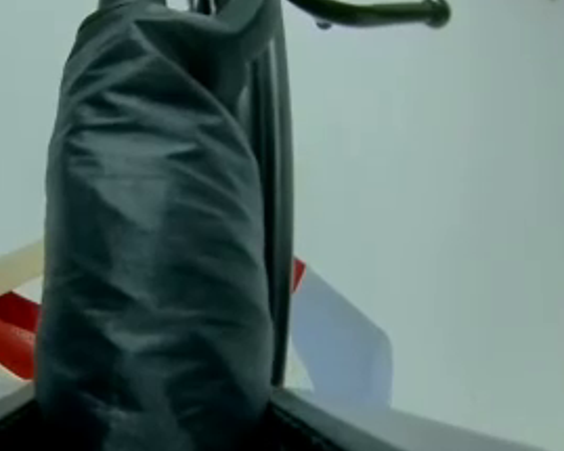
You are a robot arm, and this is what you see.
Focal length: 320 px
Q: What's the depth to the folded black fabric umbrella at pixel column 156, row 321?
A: Approximately 6.9 cm.
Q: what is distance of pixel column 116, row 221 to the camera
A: Pixel column 116, row 221 sits about 7.0 cm away.
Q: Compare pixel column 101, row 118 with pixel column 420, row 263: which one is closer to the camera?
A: Pixel column 101, row 118 is nearer the lens.
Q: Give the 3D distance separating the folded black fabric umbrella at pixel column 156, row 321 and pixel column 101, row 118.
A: Best guess: 5.7 cm.
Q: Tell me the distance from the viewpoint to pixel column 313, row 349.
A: About 25.8 cm from the camera.
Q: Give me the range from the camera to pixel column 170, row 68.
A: 8.5 cm.
